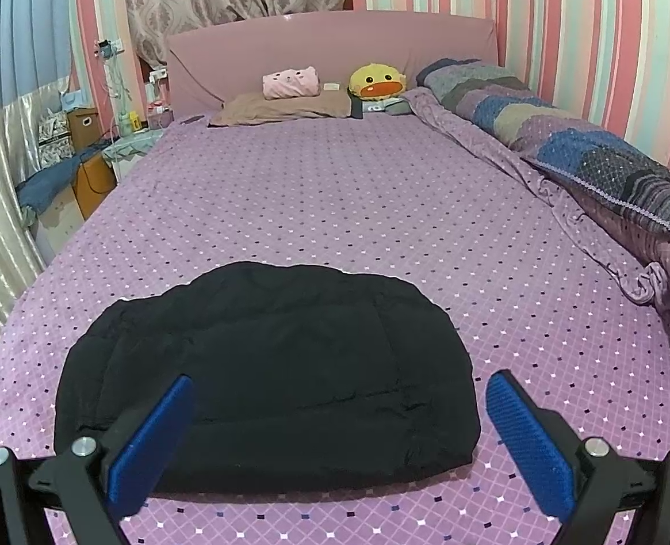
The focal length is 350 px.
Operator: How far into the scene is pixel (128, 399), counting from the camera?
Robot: 34.8 cm.
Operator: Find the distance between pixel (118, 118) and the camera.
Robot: 196.4 cm.
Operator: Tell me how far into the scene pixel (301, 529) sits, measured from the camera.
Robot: 33.1 cm.
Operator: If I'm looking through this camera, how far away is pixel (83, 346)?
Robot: 43.3 cm.
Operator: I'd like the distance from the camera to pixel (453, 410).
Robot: 37.3 cm.
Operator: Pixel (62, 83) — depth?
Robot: 169.0 cm.
